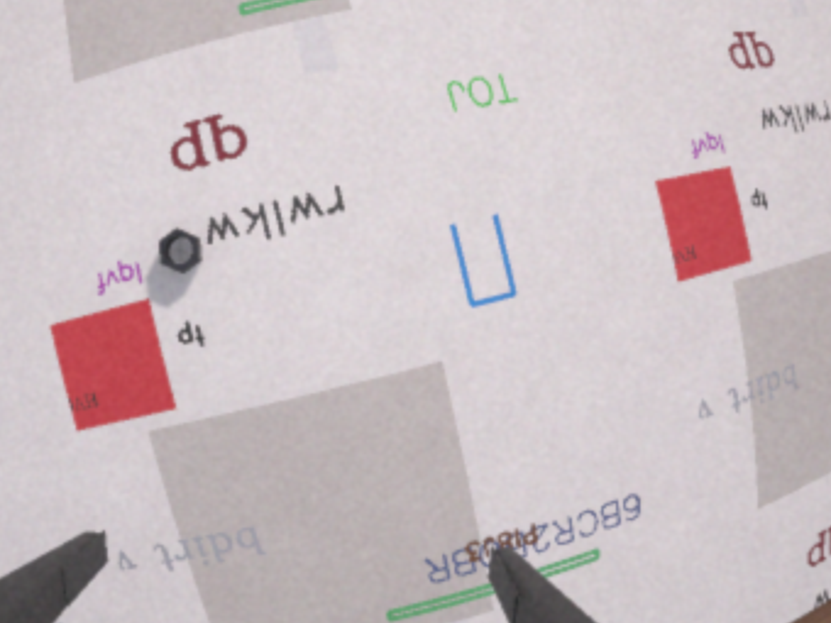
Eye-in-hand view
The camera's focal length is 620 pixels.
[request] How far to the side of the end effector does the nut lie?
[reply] left: 0.033 metres
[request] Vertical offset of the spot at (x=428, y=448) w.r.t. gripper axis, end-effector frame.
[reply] up: 0.018 metres
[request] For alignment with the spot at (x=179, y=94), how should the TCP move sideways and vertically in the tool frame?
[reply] left: 0.032 metres / up: 0.109 metres
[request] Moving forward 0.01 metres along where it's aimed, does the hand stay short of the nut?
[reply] yes
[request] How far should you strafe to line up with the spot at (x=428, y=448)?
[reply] right: 0.032 metres
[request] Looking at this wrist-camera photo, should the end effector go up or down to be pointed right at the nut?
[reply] up
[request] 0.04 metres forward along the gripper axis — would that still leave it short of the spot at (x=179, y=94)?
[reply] no
